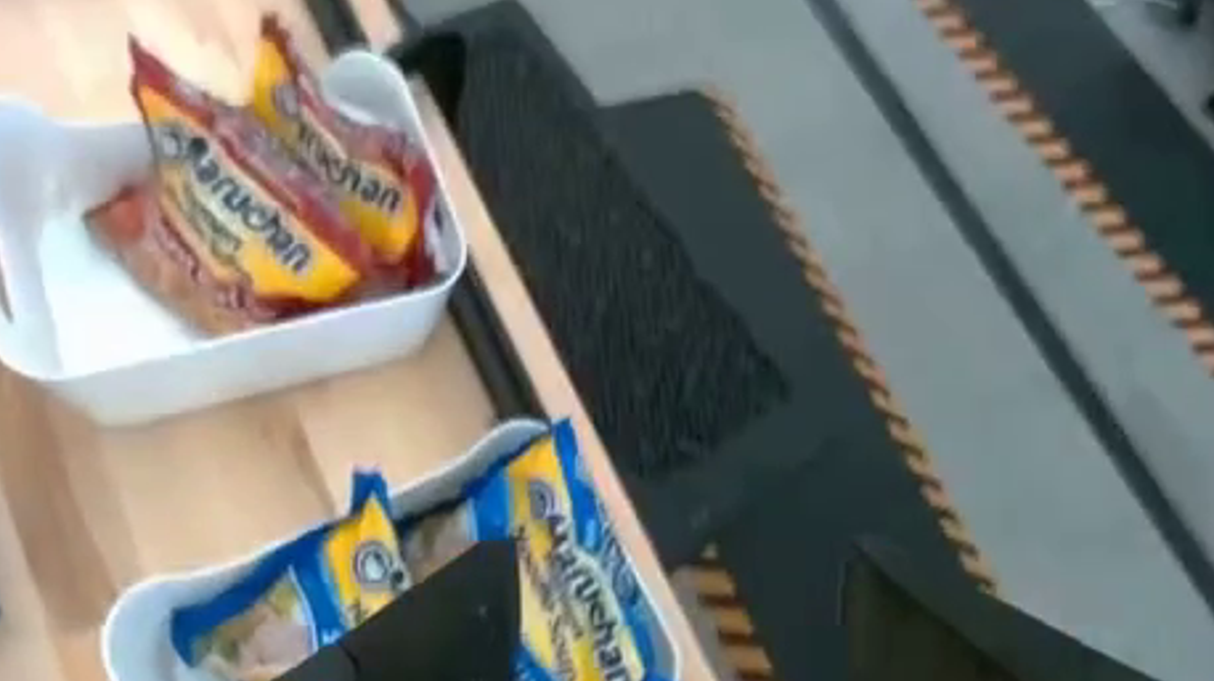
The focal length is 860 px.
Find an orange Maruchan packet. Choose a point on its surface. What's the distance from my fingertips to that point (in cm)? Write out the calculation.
Where the fingertips would meet: at (689, 576), depth ≈ 10.9 cm
Orange Maruchan packet: at (361, 155), depth ≈ 38.1 cm
Forward = object depth - fingertip depth = 38.1 - 10.9 = 27.2 cm
Right of the fingertips ≈ -11.9 cm
Down from the fingertips ≈ -14.1 cm
Straight-line distance = sqrt(forward^2 + right^2 + down^2) = sqrt(27.2^2 + (-11.9)^2 + (-14.1)^2) = 32.9 cm
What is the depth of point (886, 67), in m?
1.836
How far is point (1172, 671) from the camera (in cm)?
150.9
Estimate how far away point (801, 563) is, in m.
1.351
